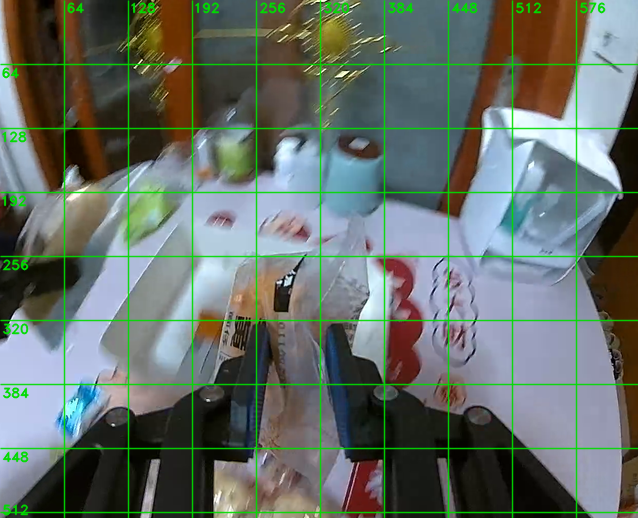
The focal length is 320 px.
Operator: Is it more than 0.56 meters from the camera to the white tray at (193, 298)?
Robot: no
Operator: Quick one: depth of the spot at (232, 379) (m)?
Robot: 0.084 meters
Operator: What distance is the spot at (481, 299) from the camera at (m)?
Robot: 0.491 meters
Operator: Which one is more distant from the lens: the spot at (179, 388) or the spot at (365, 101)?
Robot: the spot at (365, 101)
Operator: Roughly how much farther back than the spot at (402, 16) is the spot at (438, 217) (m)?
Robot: 0.216 meters
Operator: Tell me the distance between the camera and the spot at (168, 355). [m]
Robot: 0.366 meters
